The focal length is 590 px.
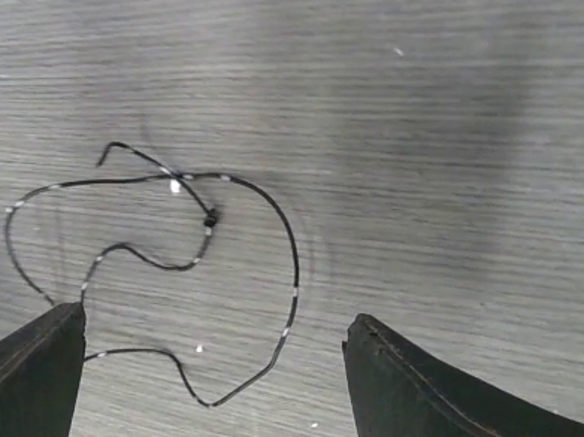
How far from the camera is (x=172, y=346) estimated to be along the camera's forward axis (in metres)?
0.216

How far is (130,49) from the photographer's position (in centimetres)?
18.3

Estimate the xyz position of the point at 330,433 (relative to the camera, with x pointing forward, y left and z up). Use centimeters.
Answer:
(20.2, -1.3, -7.5)

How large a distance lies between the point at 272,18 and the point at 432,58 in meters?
0.044

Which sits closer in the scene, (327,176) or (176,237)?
(327,176)

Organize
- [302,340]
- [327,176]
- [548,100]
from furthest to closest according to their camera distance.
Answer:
[302,340] > [327,176] > [548,100]

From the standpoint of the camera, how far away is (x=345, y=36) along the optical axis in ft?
0.525

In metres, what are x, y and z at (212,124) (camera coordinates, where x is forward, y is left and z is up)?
(0.181, 0.025, 0.029)

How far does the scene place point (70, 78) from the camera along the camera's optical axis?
0.635 ft

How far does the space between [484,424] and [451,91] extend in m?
0.097

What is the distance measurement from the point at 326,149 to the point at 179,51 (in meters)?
0.054

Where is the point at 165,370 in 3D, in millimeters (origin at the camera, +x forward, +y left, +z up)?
(221, 49, -59)

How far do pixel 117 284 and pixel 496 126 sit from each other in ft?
0.461

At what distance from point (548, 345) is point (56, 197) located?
17.1cm

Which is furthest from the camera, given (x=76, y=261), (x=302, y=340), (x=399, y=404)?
(x=76, y=261)

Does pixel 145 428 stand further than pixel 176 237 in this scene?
Yes

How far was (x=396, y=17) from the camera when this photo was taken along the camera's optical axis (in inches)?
6.09

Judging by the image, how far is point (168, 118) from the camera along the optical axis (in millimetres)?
186

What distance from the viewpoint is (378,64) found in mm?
160

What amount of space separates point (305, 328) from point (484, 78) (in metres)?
0.092

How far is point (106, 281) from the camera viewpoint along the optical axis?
0.711 ft

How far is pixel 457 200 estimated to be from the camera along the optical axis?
16.4cm
